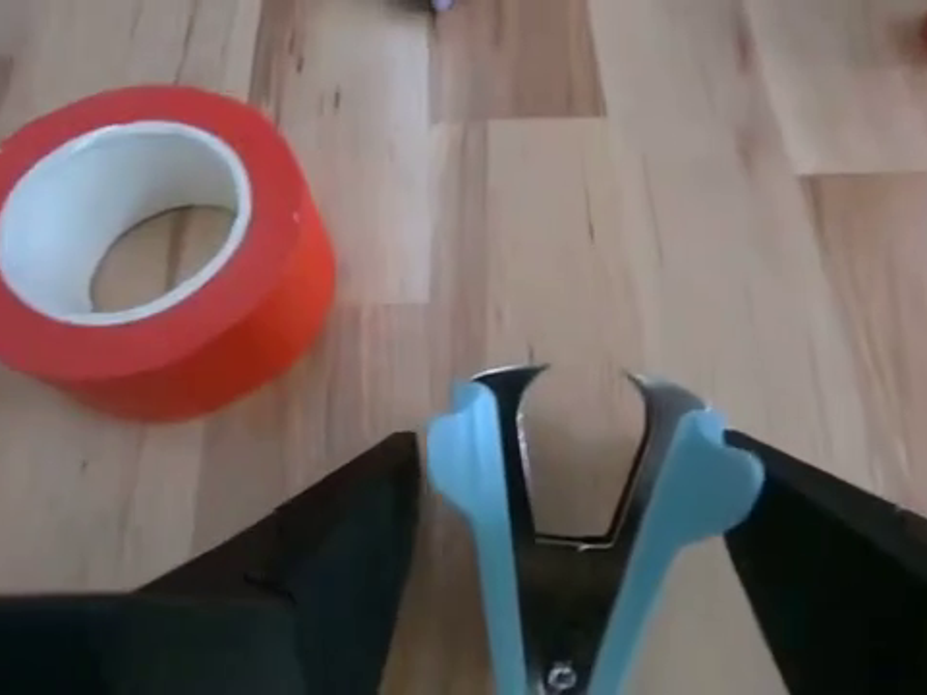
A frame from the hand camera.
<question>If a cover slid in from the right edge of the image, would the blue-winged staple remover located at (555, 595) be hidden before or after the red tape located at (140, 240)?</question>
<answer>before</answer>
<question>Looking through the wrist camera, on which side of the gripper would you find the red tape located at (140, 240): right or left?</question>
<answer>left</answer>
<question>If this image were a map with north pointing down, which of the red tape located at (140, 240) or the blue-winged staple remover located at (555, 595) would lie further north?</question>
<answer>the blue-winged staple remover</answer>
